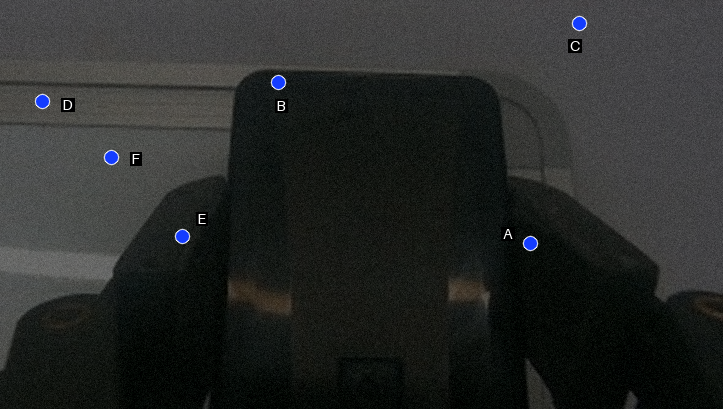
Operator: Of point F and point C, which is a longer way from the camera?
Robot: point C
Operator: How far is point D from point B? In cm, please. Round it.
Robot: 7
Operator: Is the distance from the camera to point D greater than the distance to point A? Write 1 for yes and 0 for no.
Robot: 1
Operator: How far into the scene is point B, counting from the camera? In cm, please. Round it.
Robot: 10
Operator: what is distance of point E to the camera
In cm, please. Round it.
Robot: 8
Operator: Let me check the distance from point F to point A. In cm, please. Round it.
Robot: 10
